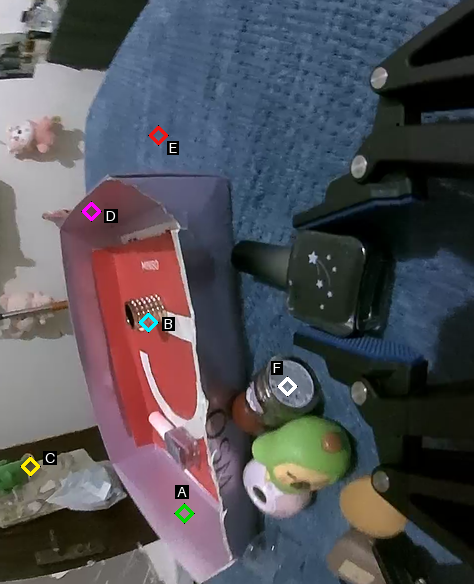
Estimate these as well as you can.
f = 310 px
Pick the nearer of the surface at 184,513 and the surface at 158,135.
The surface at 158,135.
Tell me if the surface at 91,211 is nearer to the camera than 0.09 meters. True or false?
False.
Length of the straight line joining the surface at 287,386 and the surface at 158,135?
0.210 meters.
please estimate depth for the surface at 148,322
0.252 meters.
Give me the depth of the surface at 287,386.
0.135 meters.
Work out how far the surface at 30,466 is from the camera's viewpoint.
0.928 meters.
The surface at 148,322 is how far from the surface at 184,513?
0.215 meters.
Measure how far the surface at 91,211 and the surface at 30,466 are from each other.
1.321 meters.
